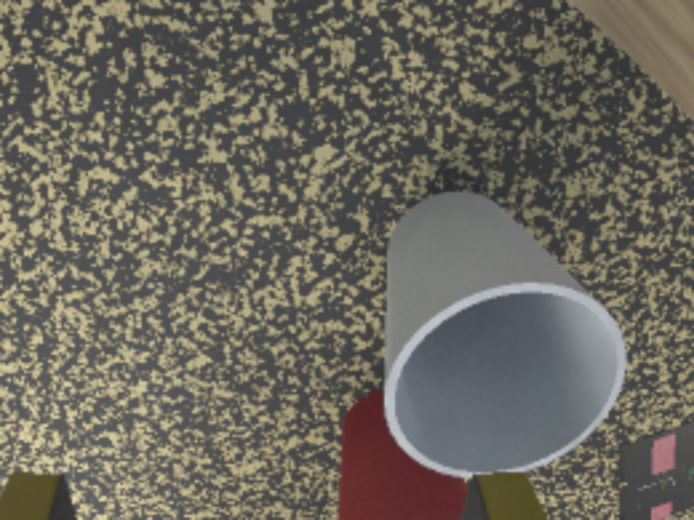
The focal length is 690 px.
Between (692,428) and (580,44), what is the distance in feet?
0.76

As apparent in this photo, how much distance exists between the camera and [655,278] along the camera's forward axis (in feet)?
0.98

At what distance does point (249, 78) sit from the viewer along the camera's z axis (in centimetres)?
24.2

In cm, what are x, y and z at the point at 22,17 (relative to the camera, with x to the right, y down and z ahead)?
(-11.4, -9.2, 22.0)

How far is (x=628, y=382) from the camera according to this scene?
329 millimetres

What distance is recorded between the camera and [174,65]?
23.7 centimetres

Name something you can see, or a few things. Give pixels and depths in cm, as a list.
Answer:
- card [657,476]: 36.8 cm

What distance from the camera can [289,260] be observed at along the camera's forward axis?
0.921 ft

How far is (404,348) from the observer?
0.643ft

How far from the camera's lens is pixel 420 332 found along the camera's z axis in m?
0.19

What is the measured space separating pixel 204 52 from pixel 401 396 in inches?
5.47

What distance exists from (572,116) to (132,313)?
0.20 m

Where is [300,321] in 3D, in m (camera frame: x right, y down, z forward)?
(-0.020, 0.027, 0.296)

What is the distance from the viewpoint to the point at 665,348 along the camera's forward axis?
0.32m
